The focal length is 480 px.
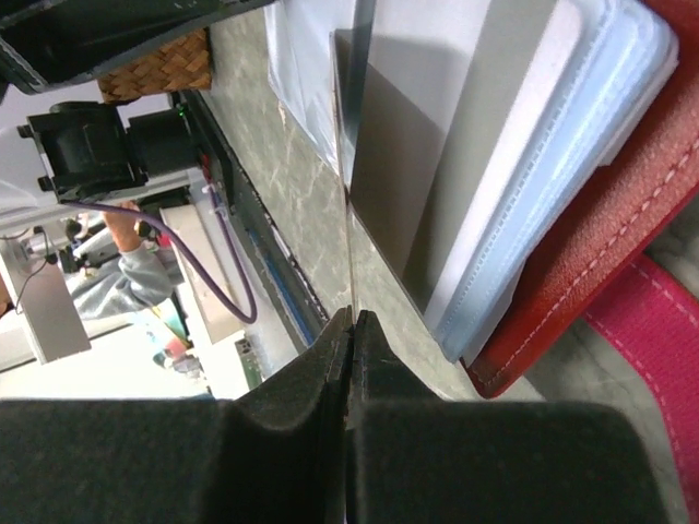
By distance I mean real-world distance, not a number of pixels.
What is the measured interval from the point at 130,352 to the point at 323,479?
364.3 cm

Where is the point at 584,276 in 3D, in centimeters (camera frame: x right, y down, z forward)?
(4.5, 0.3, 8.7)

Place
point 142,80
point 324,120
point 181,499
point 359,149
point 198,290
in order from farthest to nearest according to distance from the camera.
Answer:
1. point 198,290
2. point 142,80
3. point 324,120
4. point 359,149
5. point 181,499

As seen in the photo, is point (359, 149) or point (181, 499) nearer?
point (181, 499)

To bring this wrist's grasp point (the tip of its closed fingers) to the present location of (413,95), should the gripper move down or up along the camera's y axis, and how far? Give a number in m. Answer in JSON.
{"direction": "up", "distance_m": 0.056}

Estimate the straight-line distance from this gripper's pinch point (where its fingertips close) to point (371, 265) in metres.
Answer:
0.06

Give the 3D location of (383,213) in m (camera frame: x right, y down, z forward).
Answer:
(0.011, -0.015, 0.143)

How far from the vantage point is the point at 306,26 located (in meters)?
0.15

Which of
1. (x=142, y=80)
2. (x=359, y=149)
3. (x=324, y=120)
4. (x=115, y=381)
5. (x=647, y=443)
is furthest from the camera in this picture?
(x=115, y=381)

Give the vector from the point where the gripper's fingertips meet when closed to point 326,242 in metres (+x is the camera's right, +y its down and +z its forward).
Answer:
(-0.015, -0.028, 0.108)

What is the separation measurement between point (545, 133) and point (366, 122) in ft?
0.22

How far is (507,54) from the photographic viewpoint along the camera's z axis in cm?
7.7

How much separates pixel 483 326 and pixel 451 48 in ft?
0.22

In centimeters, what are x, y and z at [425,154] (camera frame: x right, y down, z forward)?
(1.8, -2.5, 11.1)

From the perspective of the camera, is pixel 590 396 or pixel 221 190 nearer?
pixel 590 396

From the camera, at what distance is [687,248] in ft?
0.25

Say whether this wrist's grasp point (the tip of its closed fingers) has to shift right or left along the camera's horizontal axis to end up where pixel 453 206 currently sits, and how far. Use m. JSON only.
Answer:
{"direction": "right", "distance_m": 0.021}

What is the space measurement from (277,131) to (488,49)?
7.91 inches

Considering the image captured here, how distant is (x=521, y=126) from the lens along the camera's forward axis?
3.09 inches

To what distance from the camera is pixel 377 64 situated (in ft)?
0.39

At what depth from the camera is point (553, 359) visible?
11.6 centimetres

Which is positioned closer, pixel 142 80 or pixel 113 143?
pixel 142 80

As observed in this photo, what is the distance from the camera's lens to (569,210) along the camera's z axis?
86mm

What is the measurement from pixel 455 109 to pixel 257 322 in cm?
56.7

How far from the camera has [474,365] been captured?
12.9 cm

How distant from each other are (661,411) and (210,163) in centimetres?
45.6

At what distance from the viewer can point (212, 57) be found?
1.178ft
